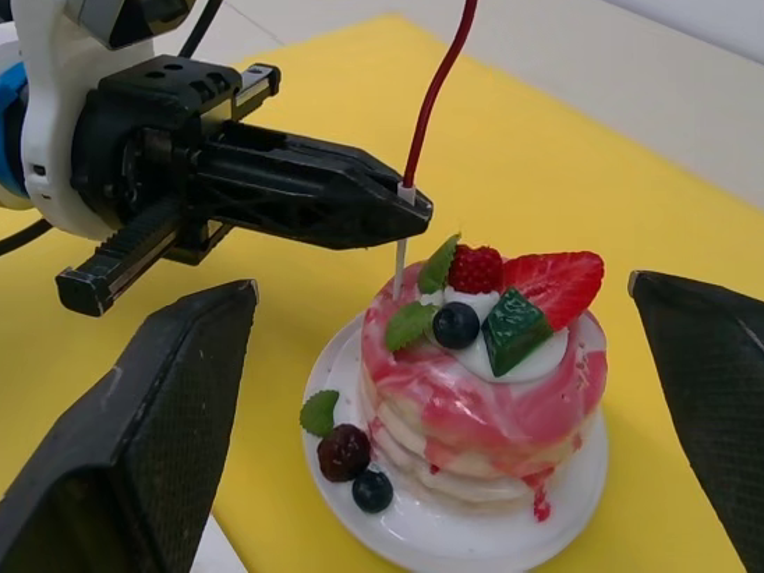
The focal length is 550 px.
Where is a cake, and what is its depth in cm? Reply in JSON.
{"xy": [485, 367], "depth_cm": 15.9}
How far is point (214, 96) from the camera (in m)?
0.16
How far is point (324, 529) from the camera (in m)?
0.20
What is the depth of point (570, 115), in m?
0.42
